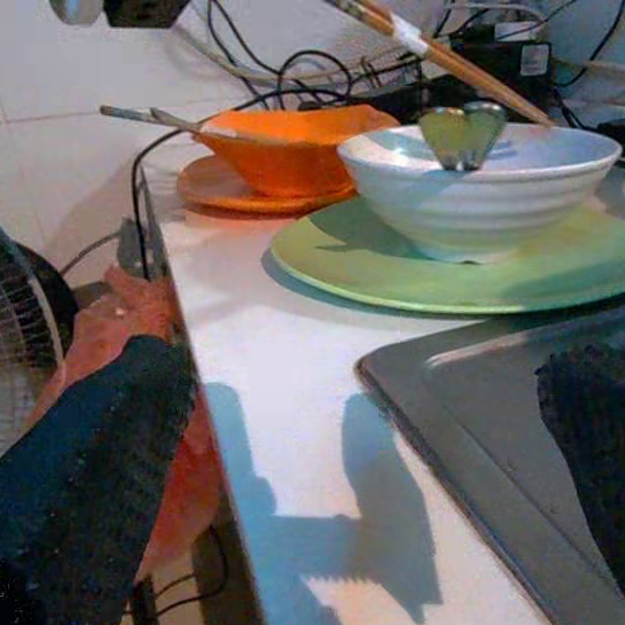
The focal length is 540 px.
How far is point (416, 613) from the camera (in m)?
0.135
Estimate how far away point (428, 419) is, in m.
0.202
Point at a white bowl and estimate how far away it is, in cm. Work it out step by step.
Pixel: (457, 214)
Edges: (361, 195), (592, 192)
Span in the image = sqrt((592 - 361)^2 + (195 - 192)^2) = 231 px
Actual span: about 11.9 cm
Depth = focal length * actual span / span in the image = 540 * 11.9 / 231 = 27.8 cm
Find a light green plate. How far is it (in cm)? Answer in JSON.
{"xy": [593, 257], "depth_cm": 30.5}
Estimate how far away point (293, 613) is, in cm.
14.1
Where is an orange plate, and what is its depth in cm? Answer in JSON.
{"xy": [209, 181], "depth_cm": 50.1}
